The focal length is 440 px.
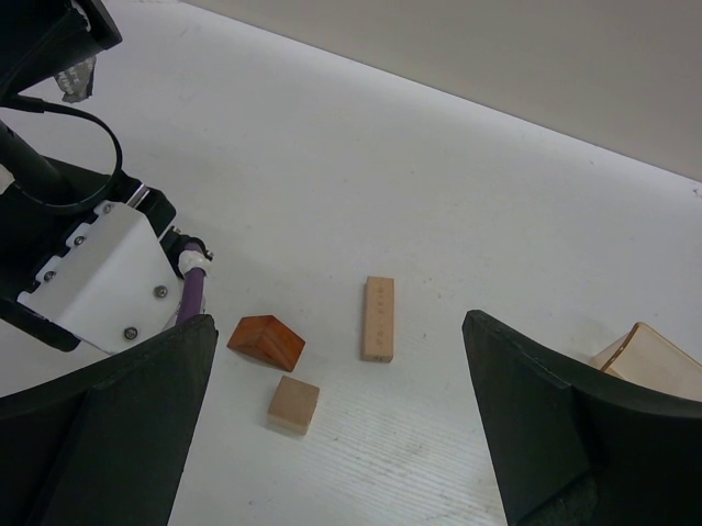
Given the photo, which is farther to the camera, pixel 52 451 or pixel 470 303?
pixel 470 303

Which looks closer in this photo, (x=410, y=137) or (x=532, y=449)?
(x=532, y=449)

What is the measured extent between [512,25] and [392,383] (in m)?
0.412

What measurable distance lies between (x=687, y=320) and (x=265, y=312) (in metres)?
0.407

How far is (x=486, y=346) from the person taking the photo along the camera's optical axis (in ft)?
0.409

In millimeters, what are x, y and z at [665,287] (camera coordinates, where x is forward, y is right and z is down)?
(437, 322, 25)

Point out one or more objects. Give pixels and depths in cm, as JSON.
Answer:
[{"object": "slim pale tan post", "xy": [378, 317], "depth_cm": 37.3}, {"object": "small tan block", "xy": [292, 403], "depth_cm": 31.2}]

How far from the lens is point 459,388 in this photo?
360 mm

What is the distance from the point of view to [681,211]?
1.643 ft

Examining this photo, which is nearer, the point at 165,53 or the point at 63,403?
the point at 63,403

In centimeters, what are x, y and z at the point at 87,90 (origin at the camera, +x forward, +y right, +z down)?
(19.1, -11.7, -7.6)

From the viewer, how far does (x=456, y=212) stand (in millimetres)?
463

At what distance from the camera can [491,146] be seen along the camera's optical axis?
52.5 centimetres

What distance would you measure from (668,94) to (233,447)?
1.849 ft

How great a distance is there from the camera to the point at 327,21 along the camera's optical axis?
563 mm

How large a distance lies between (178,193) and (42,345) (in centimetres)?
18.0

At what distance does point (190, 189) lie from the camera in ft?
1.449

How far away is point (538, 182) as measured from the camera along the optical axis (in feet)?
1.644
